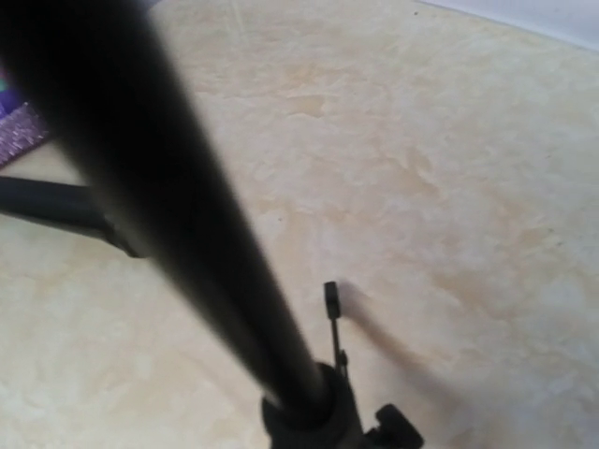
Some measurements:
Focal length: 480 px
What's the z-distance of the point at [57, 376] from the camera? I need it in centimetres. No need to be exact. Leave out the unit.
28

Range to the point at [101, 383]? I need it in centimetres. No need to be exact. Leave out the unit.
27

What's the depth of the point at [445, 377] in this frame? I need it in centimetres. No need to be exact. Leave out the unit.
24

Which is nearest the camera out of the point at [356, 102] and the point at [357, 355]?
point at [357, 355]

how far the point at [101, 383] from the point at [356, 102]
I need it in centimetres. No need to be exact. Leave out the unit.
28

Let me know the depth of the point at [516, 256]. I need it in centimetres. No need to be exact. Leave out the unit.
27

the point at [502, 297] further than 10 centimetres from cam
yes

